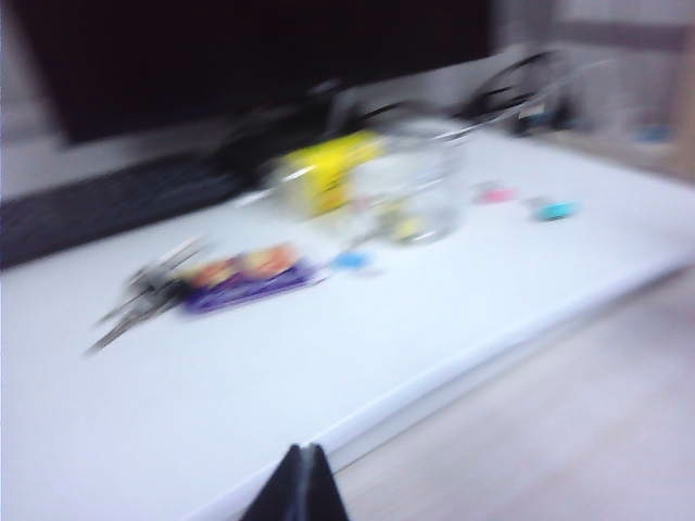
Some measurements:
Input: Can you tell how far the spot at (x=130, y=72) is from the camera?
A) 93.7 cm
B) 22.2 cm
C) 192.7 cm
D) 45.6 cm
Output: D)
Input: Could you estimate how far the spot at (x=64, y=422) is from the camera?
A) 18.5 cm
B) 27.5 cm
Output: B)
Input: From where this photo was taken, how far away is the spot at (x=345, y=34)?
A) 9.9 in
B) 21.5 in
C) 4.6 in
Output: B)
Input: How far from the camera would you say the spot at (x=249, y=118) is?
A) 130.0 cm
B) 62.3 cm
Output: B)
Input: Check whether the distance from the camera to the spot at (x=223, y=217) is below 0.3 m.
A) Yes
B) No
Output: B)
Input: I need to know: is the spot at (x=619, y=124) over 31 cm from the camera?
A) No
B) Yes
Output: B)
